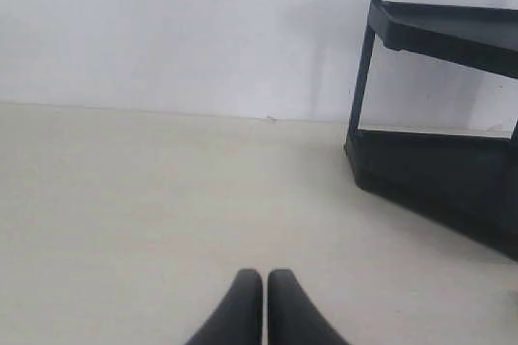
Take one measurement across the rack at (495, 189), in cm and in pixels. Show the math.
Physical span ≈ 24.2 cm
Edges: (462, 7), (462, 232)
Apparent span = 232 - 7 = 225 px
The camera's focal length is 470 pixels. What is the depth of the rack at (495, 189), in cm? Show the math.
Depth = focal length · physical span / apparent span = 470 · 24.2 / 225 = 50.6 cm
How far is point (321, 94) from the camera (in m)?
0.678
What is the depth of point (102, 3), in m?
0.606
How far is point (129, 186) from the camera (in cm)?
51.2
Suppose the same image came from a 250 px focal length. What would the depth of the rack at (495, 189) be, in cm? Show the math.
Depth = focal length · physical span / apparent span = 250 · 24.2 / 225 = 26.9 cm
